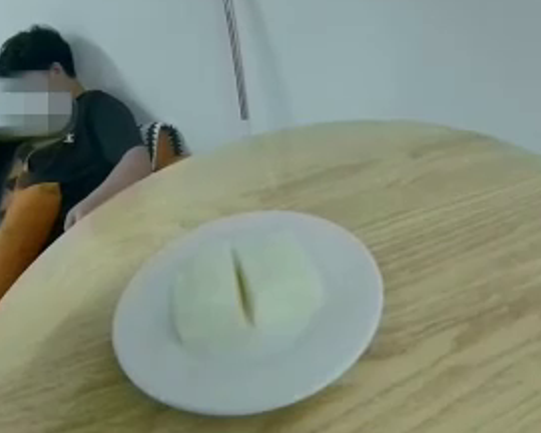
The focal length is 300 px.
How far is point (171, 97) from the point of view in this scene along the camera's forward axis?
0.84 meters

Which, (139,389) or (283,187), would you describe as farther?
(283,187)

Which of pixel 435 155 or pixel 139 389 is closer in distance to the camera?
pixel 139 389

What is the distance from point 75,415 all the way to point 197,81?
825 millimetres

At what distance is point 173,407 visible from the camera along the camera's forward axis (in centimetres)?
11.6

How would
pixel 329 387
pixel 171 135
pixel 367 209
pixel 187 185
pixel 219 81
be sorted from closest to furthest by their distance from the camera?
pixel 329 387, pixel 367 209, pixel 187 185, pixel 219 81, pixel 171 135

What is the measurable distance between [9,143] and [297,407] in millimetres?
191

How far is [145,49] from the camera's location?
30.71 inches

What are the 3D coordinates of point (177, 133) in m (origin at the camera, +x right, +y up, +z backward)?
(-0.264, 0.256, -0.906)

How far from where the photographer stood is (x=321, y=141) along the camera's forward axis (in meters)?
0.37

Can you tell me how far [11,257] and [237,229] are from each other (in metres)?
0.64

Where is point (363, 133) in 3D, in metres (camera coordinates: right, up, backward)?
(0.105, 0.096, -0.364)

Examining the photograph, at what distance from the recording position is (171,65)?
788 mm

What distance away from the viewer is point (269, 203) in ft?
0.88

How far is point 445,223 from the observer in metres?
0.21

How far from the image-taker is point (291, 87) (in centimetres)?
73.4

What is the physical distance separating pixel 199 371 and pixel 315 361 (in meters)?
0.06
